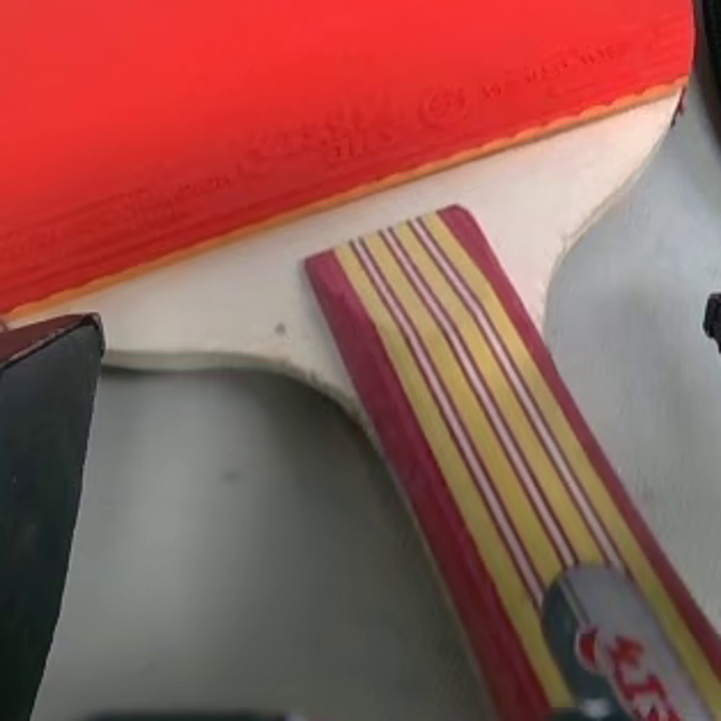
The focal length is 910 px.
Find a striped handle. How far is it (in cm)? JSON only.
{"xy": [575, 607], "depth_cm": 9.1}
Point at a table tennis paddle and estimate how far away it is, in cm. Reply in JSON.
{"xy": [253, 1], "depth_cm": 14.6}
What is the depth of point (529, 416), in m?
0.102
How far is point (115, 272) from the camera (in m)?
0.123
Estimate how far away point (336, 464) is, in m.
0.118
